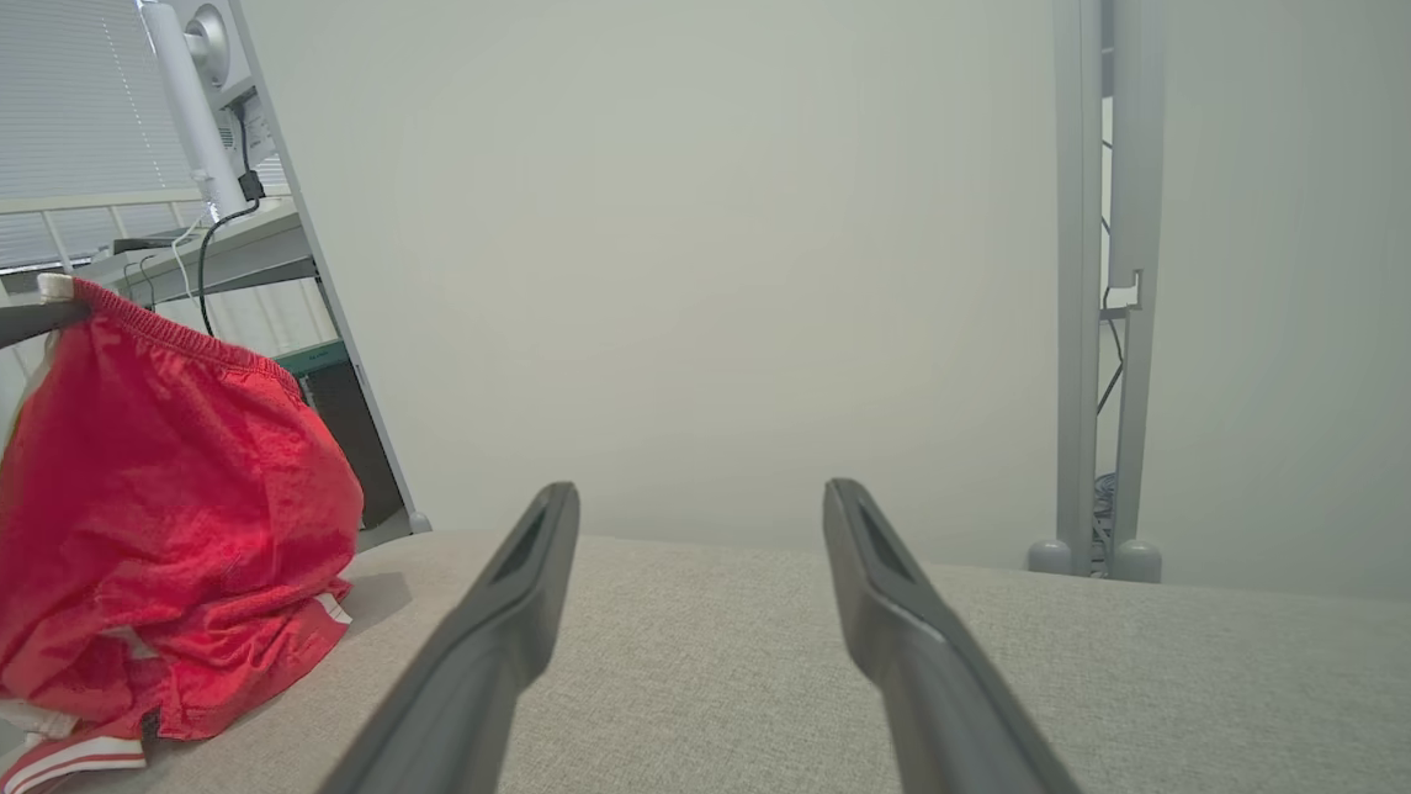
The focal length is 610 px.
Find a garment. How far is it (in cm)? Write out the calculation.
Position in the image: (148, 608)
Edges: (95, 768), (241, 348)
Size in pixels = √((241 - 95)² + (768 - 348)²) = 445 px
Physical size ≈ 24.4 cm
Distance from the camera = focal length × physical size / size in pixels = 610 × 24.4 / 445 = 33.4 cm
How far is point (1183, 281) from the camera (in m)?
0.478
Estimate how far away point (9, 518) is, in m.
0.315
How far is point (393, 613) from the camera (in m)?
0.441
